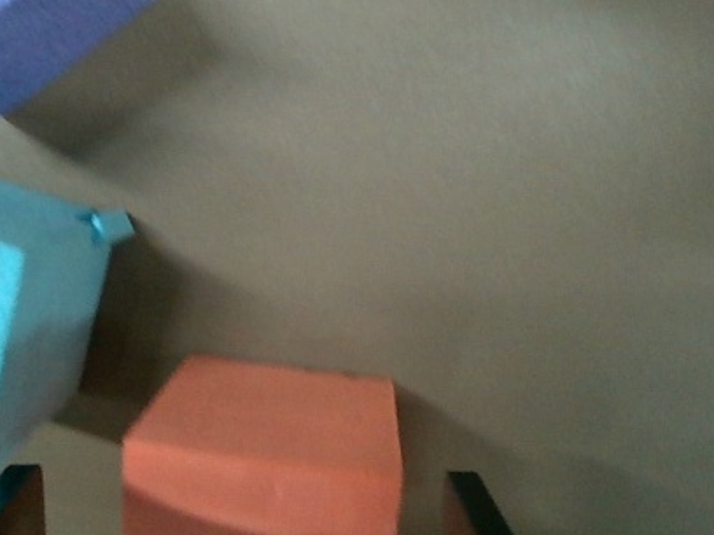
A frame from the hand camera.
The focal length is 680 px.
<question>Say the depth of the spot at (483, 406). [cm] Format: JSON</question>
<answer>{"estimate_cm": 20.7}</answer>
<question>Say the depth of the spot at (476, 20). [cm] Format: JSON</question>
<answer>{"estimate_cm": 18.5}</answer>
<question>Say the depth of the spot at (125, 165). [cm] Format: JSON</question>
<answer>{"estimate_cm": 19.2}</answer>
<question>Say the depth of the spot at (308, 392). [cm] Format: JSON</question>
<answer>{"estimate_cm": 18.8}</answer>
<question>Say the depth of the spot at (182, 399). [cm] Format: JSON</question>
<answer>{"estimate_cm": 17.1}</answer>
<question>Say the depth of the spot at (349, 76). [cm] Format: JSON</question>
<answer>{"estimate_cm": 18.8}</answer>
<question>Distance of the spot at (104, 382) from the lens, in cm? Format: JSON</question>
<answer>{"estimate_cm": 20.5}</answer>
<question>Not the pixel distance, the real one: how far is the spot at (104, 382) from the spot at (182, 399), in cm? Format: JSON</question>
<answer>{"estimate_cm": 4.8}</answer>
